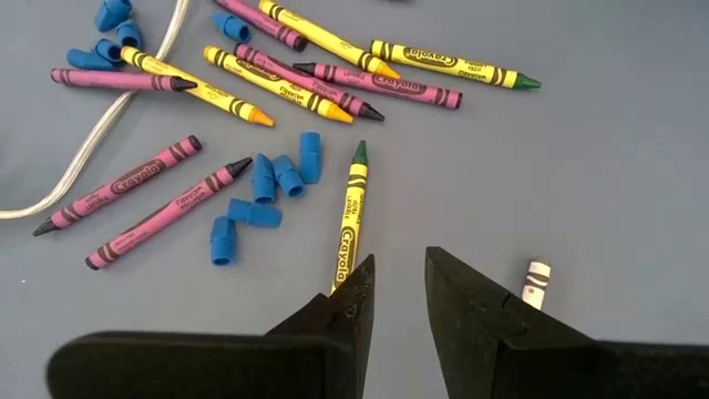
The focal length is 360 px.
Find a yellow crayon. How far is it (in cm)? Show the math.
Pixel: (205, 92)
Edge pixels: (122, 51), (273, 124)
Span in the image = sqrt((273 - 122)^2 + (124 - 51)^2) = 168 px
Actual span: about 9.2 cm
Distance from the camera = focal length * actual span / span in the image = 360 * 9.2 / 168 = 19.7 cm
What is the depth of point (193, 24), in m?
0.210
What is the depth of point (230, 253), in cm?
16.7
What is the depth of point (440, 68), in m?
0.192
